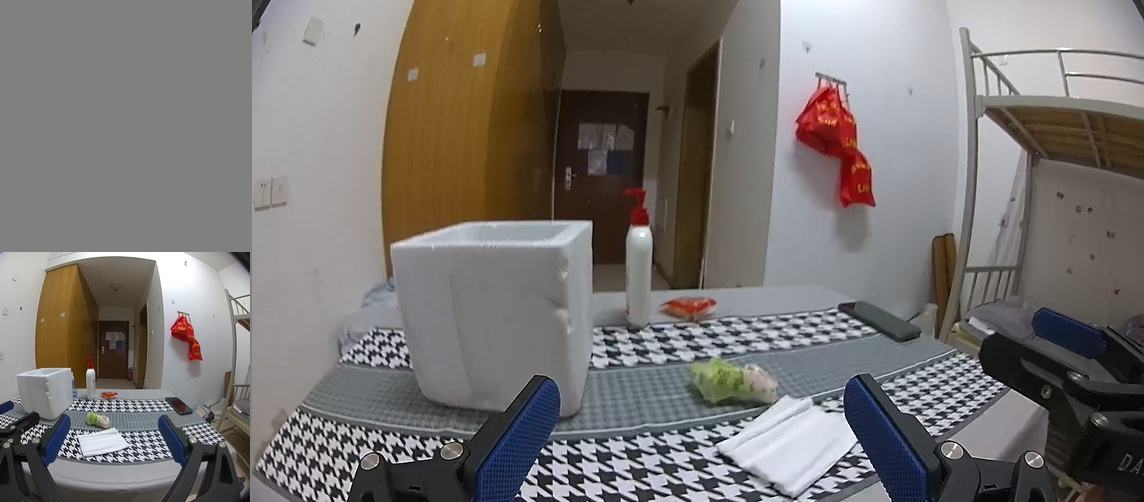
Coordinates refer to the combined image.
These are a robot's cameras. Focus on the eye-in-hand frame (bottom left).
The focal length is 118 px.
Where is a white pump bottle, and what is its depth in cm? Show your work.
Pixel: (91, 384)
Edges: (89, 357), (91, 399)
Size in the image = sqrt((91 - 89)^2 + (399 - 357)^2) = 42 px
Real size: about 20.2 cm
Depth = focal length * real size / size in the image = 118 * 20.2 / 42 = 56.8 cm
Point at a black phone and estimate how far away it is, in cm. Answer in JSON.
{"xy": [178, 405], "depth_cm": 46.4}
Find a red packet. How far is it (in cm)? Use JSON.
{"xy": [109, 395], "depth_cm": 57.5}
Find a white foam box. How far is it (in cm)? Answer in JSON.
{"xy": [46, 391], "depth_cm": 33.8}
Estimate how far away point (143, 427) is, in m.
0.352
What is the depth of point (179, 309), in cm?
119.7
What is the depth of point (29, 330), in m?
1.265
